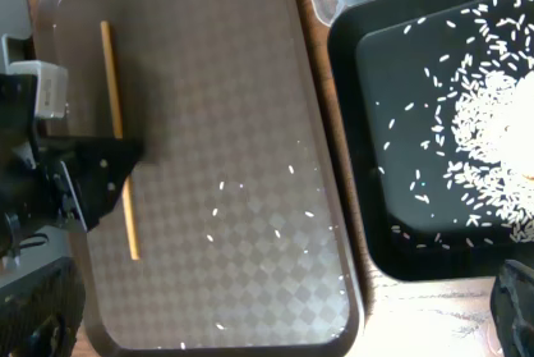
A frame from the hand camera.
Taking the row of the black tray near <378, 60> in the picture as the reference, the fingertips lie below it.
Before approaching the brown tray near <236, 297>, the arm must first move 1.6in left and 8.0in down.
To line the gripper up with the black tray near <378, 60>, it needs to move 2.8in right.
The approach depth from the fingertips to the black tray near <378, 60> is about 9.4in.
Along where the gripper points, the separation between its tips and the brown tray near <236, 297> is 8.0in.
